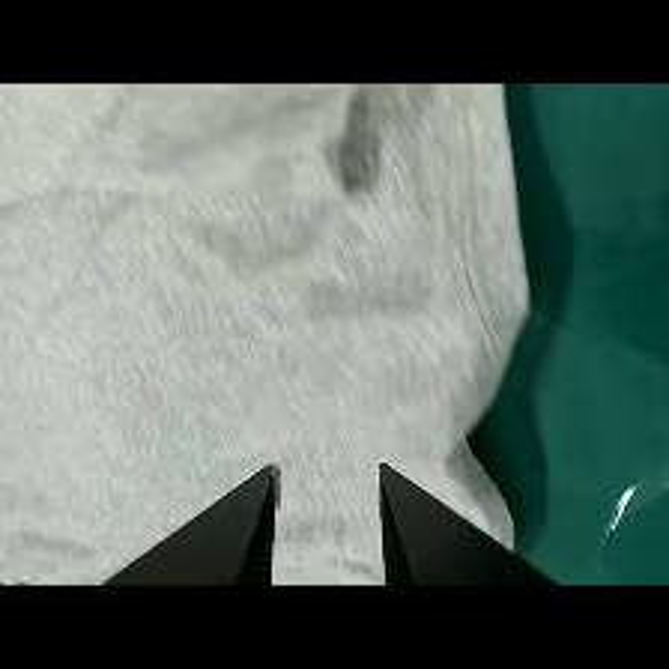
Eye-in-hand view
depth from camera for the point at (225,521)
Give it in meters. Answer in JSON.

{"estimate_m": 0.132}

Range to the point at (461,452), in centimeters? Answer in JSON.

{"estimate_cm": 26.4}

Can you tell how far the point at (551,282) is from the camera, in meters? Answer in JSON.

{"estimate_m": 0.229}

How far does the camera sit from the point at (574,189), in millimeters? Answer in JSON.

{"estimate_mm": 216}

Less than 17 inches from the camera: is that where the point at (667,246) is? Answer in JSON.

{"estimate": true}

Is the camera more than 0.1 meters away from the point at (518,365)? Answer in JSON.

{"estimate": true}

